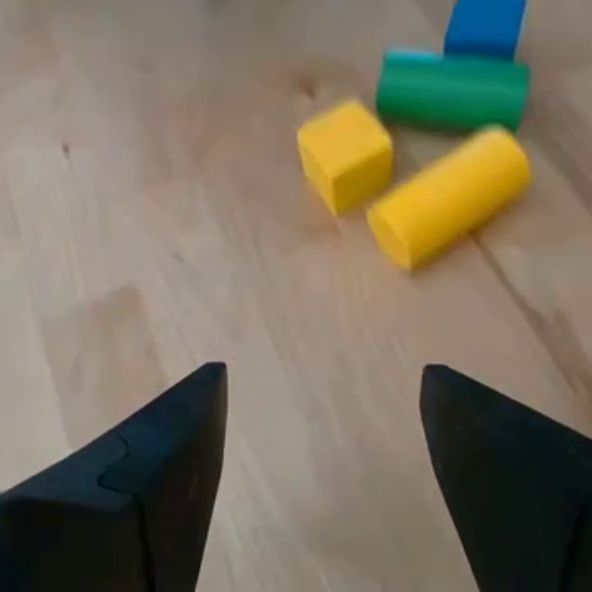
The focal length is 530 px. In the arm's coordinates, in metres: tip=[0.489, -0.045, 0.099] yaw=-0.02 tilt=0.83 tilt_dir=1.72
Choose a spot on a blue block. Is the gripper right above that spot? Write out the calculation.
Blue block: pixel (485, 23)
Going straight down, the gripper lands at: (356, 470)
Error right in the image ≈ 0.069 m
Error up in the image ≈ 0.174 m
Image right, in the arm's axes = (cos(yaw), sin(yaw)) = (cos(-0.02), sin(-0.02)) = (1.000, -0.020)
Image up, in the arm's axes = (-sin(yaw), cos(yaw)) = (0.020, 1.000)
Move = error right × image right + error up × image up = 0.069 × (1.000, -0.020) + 0.174 × (0.020, 1.000) = (0.072, 0.173) m
Goal = tip + move = (0.489, -0.045) + (0.072, 0.173) = (0.561, 0.128) m
Distance to move = √(0.072² + 0.173²) = 0.187 m
Lined up (within 0.02 m)? 0.187 ≥ 0.02, so no
